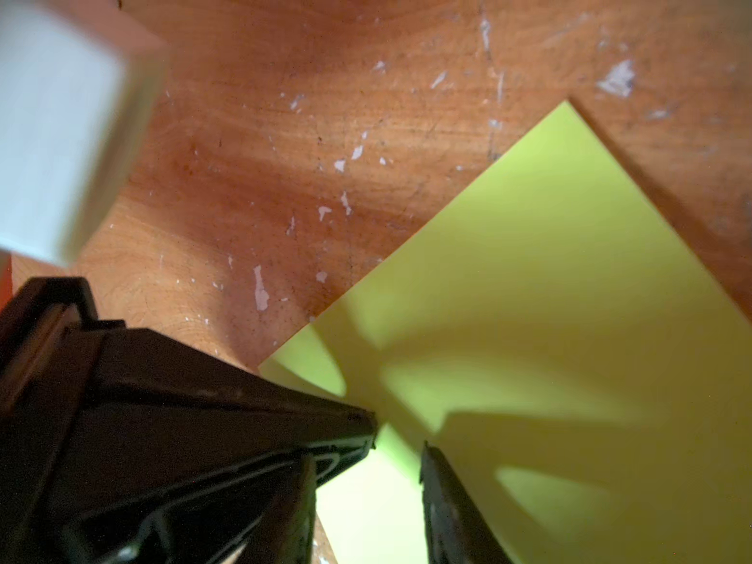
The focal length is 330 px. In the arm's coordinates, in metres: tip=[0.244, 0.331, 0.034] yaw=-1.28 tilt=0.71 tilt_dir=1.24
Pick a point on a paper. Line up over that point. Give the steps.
Paper: at (544, 341)
Going straight down, the gripper lands at: (402, 439)
Error right in the picture ≈ 0.042 m
Error up in the picture ≈ 0.038 m
Picture right, in the arm's axes = (cos(yaw), sin(yaw)) = (cos(-1.28), sin(-1.28)) = (0.287, -0.958)
Picture up, in the arm's axes = (-sin(yaw), cos(yaw)) = (0.958, 0.287)
Move = error right × picture right + error up × picture up = 0.042 × (0.287, -0.958) + 0.038 × (0.958, 0.287) = (0.048, -0.029) m
New position = tip + move = (0.244, 0.331) + (0.048, -0.029) = (0.292, 0.302) m
Distance to move = √(0.048² + (-0.029)²) = 0.056 m
Lined up already (within 0.02 m)? 0.056 ≥ 0.02, so no
